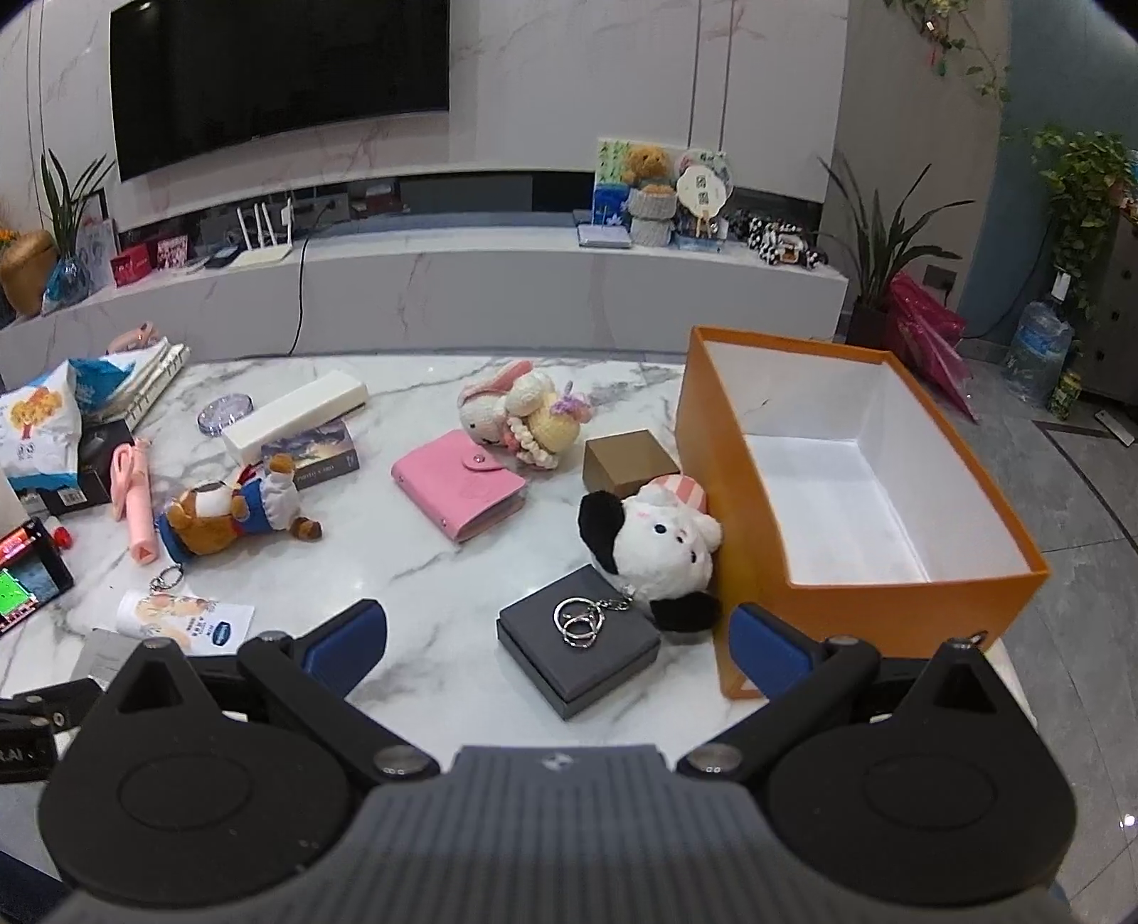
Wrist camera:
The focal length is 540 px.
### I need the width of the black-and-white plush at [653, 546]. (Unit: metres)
0.078

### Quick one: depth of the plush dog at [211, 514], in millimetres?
359

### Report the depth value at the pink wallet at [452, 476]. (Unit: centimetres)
45.4

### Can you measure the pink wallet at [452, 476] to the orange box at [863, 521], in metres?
0.383

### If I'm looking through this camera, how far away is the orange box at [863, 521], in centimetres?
45.2

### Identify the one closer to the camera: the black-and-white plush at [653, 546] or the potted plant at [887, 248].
black-and-white plush

